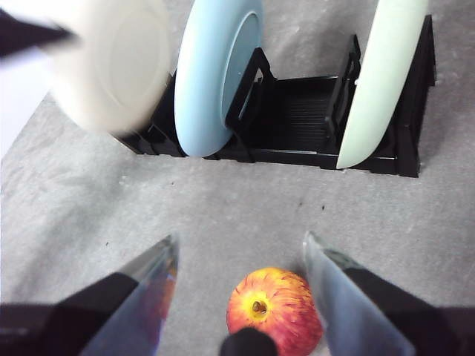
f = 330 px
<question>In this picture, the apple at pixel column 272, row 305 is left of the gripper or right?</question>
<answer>That's right.</answer>
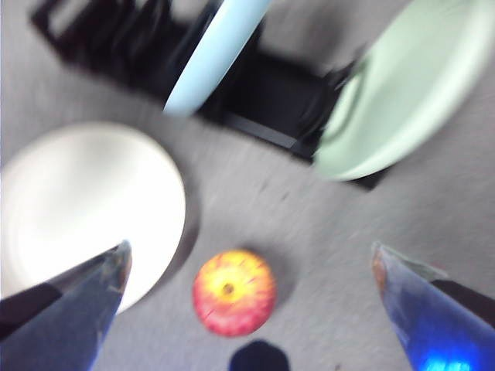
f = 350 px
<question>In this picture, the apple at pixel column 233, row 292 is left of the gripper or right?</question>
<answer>That's left.</answer>
